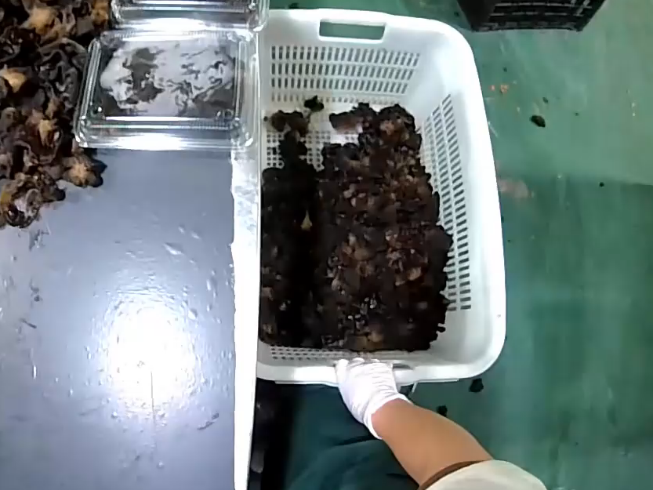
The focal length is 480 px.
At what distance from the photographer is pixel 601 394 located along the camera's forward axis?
124.8 cm

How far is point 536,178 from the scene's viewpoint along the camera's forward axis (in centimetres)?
135.7

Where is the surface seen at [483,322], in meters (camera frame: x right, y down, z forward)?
(0.257, 0.119, 0.737)

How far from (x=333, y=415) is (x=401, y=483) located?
0.16 meters

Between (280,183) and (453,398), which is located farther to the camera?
(453,398)

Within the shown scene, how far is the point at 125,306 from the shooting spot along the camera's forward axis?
0.42m

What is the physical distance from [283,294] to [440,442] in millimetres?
544

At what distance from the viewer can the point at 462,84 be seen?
0.77 meters

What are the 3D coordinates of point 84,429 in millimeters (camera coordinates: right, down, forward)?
(-219, 179, 391)

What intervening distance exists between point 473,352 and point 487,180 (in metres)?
0.27

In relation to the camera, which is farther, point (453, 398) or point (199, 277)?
point (453, 398)

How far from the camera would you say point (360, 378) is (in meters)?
0.61

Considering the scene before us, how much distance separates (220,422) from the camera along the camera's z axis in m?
0.41

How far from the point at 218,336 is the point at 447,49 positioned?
625mm

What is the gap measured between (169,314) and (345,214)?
1.741 feet

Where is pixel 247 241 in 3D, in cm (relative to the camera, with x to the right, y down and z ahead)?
(-7.4, -0.3, 44.9)

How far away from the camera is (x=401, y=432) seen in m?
0.46

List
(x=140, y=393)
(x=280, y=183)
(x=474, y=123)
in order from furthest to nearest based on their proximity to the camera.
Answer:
(x=280, y=183) → (x=474, y=123) → (x=140, y=393)

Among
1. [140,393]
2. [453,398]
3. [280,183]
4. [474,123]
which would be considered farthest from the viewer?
[453,398]

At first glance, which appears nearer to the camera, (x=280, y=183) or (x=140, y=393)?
(x=140, y=393)

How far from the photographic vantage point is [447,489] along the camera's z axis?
0.917ft

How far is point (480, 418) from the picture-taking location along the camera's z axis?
1203 millimetres

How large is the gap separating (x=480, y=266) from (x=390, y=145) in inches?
13.06
